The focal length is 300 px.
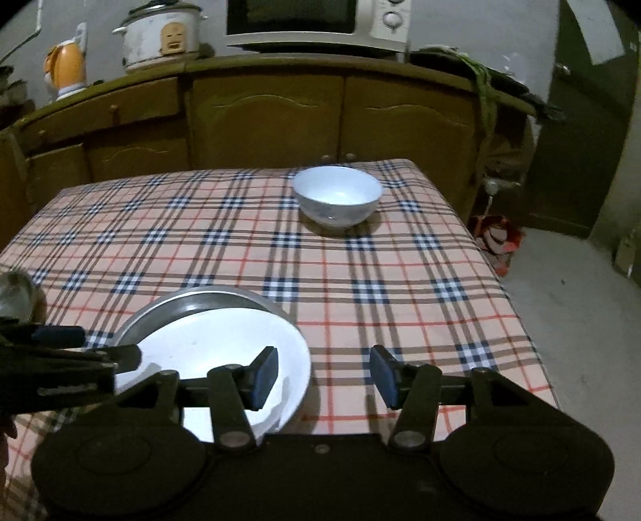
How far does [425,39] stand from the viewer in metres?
0.803

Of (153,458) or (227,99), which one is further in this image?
(227,99)

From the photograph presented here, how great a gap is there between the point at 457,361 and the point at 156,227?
0.450 m

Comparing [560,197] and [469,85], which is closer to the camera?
[469,85]

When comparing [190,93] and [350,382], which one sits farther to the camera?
[190,93]

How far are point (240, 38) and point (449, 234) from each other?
0.679m

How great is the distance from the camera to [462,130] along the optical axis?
62.3 cm

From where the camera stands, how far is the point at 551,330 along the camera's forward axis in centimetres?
87.6

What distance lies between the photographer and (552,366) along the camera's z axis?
2.496ft

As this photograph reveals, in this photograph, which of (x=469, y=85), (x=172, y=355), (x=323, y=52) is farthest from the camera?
(x=323, y=52)

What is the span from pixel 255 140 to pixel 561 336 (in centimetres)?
122.9

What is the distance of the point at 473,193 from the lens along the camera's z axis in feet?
2.515

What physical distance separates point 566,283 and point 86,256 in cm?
171.1

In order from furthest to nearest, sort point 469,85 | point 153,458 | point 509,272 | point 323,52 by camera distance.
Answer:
point 509,272 → point 323,52 → point 469,85 → point 153,458

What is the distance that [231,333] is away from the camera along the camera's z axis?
21.5cm

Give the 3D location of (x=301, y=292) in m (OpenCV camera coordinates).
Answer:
(-0.023, 0.014, 0.331)

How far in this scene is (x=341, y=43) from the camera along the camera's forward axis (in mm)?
556

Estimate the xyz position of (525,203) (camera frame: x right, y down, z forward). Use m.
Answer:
(1.111, -0.418, 1.320)

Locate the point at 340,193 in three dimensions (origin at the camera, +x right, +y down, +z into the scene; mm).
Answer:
(29, -134, 451)

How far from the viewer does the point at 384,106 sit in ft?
1.978

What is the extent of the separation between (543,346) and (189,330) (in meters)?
1.091

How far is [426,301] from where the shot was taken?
32.7cm

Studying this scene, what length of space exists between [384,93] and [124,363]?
0.700 meters
